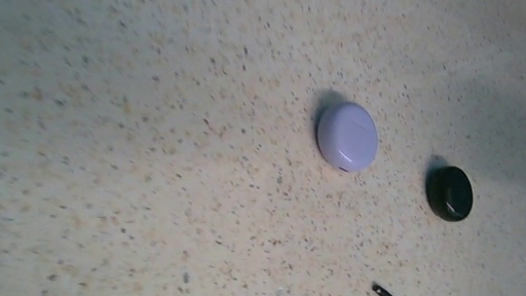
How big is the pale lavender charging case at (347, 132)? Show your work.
True span ≈ 4.6 cm
Endpoints: (347, 103), (347, 171)
Apparent span = 171 - 103 = 68 px
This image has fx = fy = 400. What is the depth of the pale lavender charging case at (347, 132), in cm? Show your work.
Depth = focal length × true span / apparent span = 400 × 4.6 / 68 = 27.1 cm
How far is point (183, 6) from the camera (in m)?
0.230
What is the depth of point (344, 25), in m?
0.313
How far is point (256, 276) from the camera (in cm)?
23.4
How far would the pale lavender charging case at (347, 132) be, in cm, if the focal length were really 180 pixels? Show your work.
Depth = focal length × true span / apparent span = 180 × 4.6 / 68 = 12.2 cm
